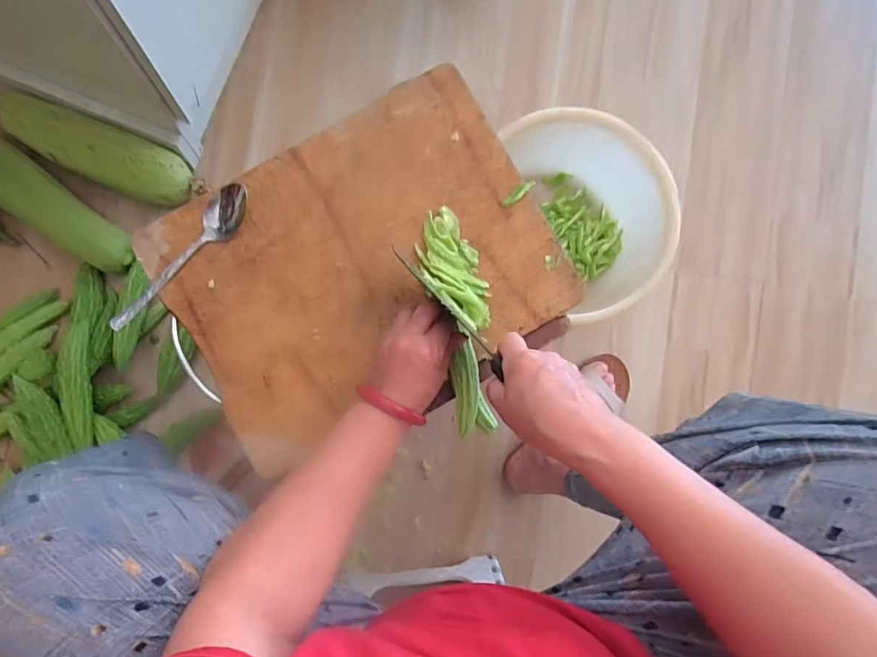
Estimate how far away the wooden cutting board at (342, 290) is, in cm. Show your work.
Endpoints: (203, 356), (520, 178)
Real size: about 38.5 cm
Size in pixels = sqrt((520 - 203)^2 + (356 - 178)^2) = 364 px
Focal length: about 470 px
Depth = focal length * real size / size in pixels = 470 * 38.5 / 364 = 49.7 cm
